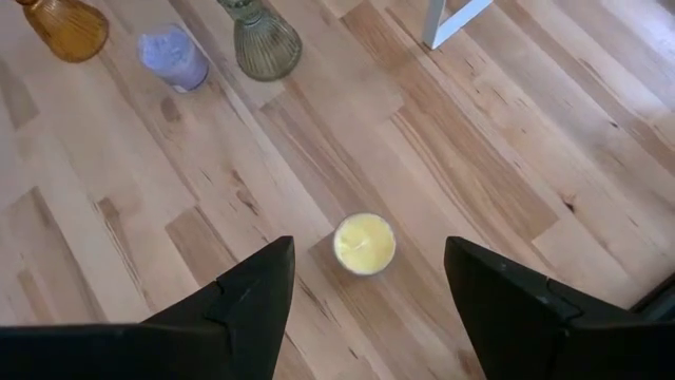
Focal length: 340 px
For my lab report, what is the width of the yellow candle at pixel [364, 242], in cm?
4.9 centimeters
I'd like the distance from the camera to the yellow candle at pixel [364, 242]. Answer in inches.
10.9 inches
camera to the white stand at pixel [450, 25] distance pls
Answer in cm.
34.3 centimeters
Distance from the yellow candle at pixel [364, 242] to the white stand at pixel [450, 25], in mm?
237 millimeters
